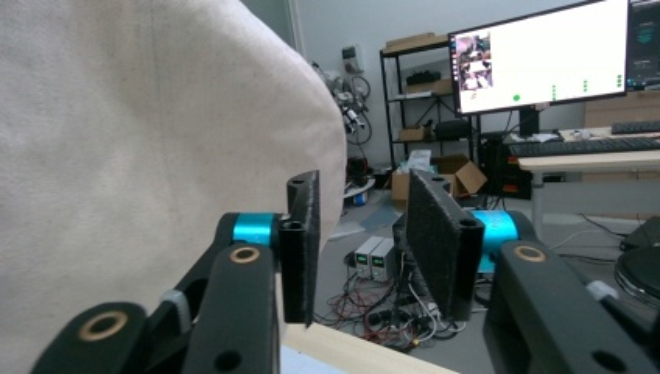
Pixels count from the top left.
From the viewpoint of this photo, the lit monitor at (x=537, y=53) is 134 cm away.
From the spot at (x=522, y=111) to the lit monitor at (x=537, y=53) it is 26 cm.
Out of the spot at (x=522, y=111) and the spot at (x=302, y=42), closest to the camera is the spot at (x=522, y=111).
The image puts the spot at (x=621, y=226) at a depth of 194 cm.
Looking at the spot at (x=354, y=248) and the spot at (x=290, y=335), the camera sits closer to the spot at (x=290, y=335).
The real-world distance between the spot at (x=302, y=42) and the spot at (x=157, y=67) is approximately 377 cm.
